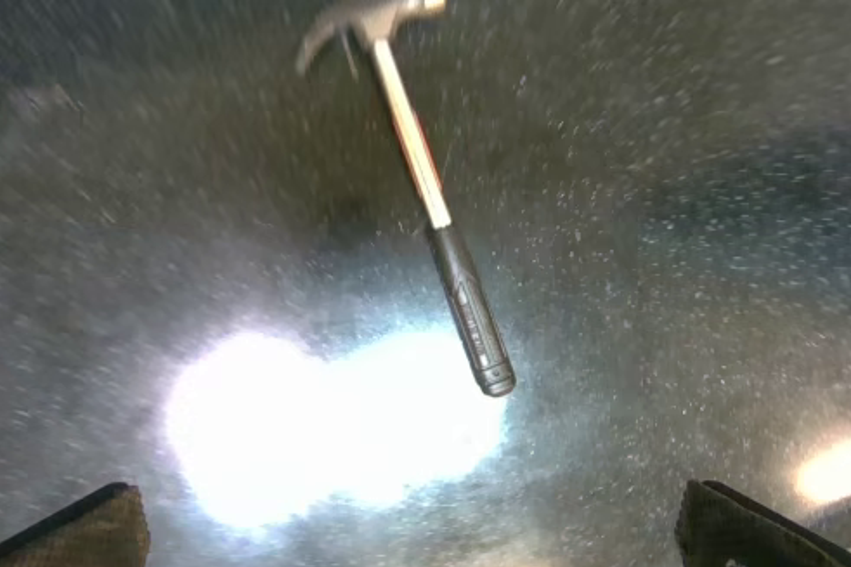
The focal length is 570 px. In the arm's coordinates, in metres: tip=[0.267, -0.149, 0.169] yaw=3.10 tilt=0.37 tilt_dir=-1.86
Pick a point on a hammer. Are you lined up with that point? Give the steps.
Hammer: pixel (475, 321)
Where the gripper would land: (382, 333)
Error right in the image ≈ 0.044 m
Error up in the image ≈ 0.006 m
Image right, in the arm's axes = (cos(yaw), sin(yaw)) = (cos(3.10), sin(3.10)) = (-0.999, 0.042)
Image up, in the arm's axes = (-sin(yaw), cos(yaw)) = (-0.042, -0.999)
Move = error right × image right + error up × image up = 0.044 × (-0.999, 0.042) + 0.006 × (-0.042, -0.999) = (-0.044, -0.004) m
Goal = tip + move = (0.267, -0.149) + (-0.044, -0.004) = (0.223, -0.153) m
Length of the move = √((-0.044)² + (-0.004)²) = 0.044 m
Lined up (within 0.02 m)? 0.044 ≥ 0.02, so no
